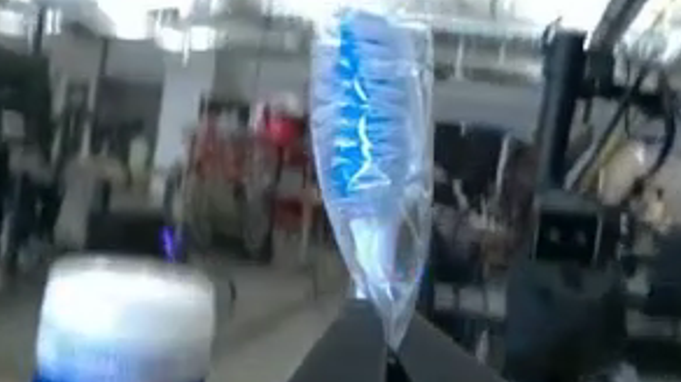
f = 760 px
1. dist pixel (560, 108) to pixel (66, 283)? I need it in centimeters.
approximately 85 cm
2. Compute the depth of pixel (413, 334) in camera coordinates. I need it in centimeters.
approximately 10 cm
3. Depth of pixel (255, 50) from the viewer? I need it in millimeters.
approximately 5125 mm
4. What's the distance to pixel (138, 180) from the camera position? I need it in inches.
approximately 195 in
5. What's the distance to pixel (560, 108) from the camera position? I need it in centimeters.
approximately 113 cm
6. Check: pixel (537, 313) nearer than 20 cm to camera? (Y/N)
N
